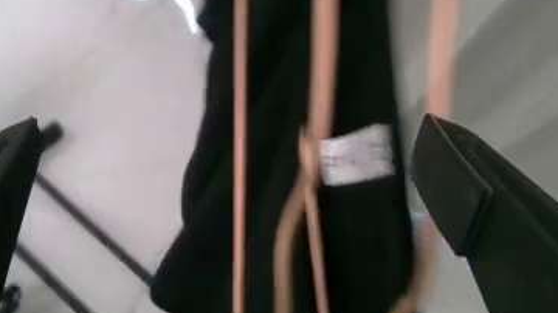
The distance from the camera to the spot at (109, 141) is 46 inches.
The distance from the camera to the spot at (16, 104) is 45 inches.
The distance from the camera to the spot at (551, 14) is 30 inches.
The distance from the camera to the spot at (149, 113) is 48 inches.
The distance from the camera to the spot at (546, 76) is 33 inches.
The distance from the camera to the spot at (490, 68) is 35 inches.
